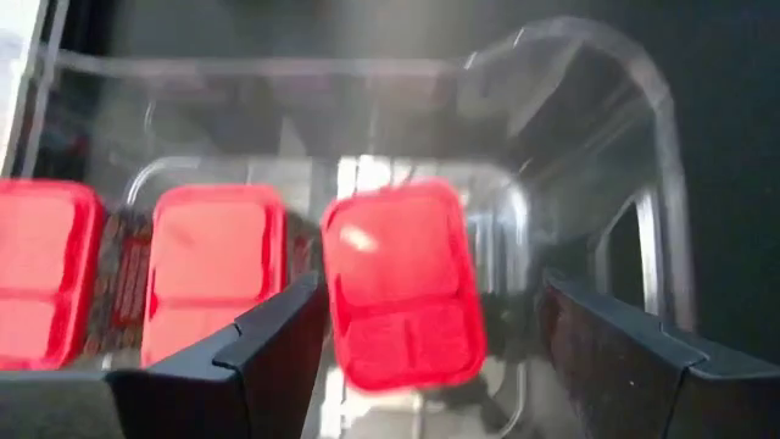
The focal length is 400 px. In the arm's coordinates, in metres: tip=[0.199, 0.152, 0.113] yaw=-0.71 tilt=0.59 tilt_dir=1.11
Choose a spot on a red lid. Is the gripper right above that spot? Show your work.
Red lid: pixel (405, 300)
Spot straight below the gripper: (434, 295)
Gap right in the image ≈ -0.009 m
Gap up in the image ≈ -0.001 m
Image right, in the arm's axes = (cos(yaw), sin(yaw)) = (cos(-0.71), sin(-0.71)) = (0.758, -0.652)
Image up, in the arm's axes = (-sin(yaw), cos(yaw)) = (0.652, 0.758)
Move = gap right × image right + gap up × image up = -0.009 × (0.758, -0.652) + (-0.001) × (0.652, 0.758) = (-0.007, 0.005) m
New position = tip + move = (0.199, 0.152) + (-0.007, 0.005) = (0.192, 0.157) m
Length of the move = √((-0.007)² + 0.005²) = 0.009 m
Lined up (within 0.02 m)? 0.009 < 0.02, so yes
